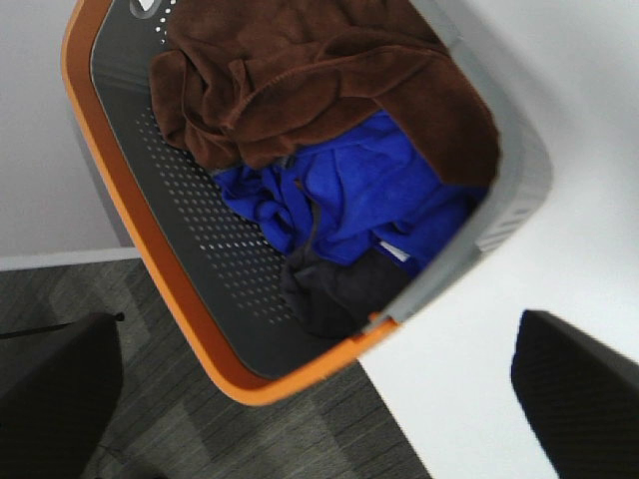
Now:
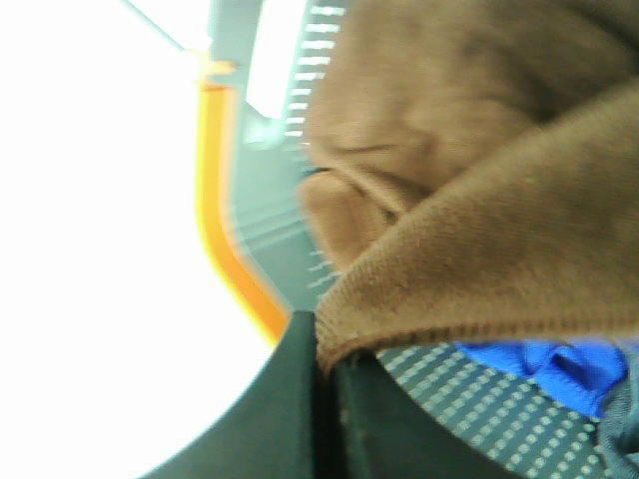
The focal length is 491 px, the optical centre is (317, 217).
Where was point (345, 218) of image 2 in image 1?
[176, 83]
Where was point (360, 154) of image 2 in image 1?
[199, 43]
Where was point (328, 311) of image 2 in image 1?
moved
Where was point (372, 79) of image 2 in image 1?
[224, 0]
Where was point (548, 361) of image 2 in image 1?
[270, 219]
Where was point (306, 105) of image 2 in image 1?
[174, 2]
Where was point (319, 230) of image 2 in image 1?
[156, 88]
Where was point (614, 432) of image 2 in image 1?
[290, 265]
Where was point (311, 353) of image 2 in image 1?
on the gripper
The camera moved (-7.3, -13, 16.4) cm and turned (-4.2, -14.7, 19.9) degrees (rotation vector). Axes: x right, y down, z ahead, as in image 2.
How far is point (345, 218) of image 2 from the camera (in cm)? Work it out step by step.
Same point in image 1: (176, 83)
Lens distortion: small
Corrected for the turn = (176, 83) rotated by (4.2, 14.7, -19.9) degrees = (260, 85)
Shift in y = 85 - 218 = -133 px
Pixels from centre = 85 - 217 = -132 px
Depth = (focal length · move down - pixels from centre · move ahead) / shift = (491 · (-13) - (-132) · 16.4) / (-133) = (-6383 - (-2164.8)) / (-133) = -4218.2 / (-133) = 31.7 cm
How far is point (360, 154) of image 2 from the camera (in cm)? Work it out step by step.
Same point in image 1: (199, 43)
Lens distortion: small
Corrected for the turn = (199, 43) rotated by (4.2, 14.7, -19.9) degrees = (266, 39)
Shift in y = 39 - 154 = -115 px
Pixels from centre = 39 - 217 = -178 px
Depth = (focal length · move down - pixels from centre · move ahead) / shift = (491 · (-13) - (-178) · 16.4) / (-115) = (-6383 - (-2919.2)) / (-115) = -3463.8 / (-115) = 30.1 cm
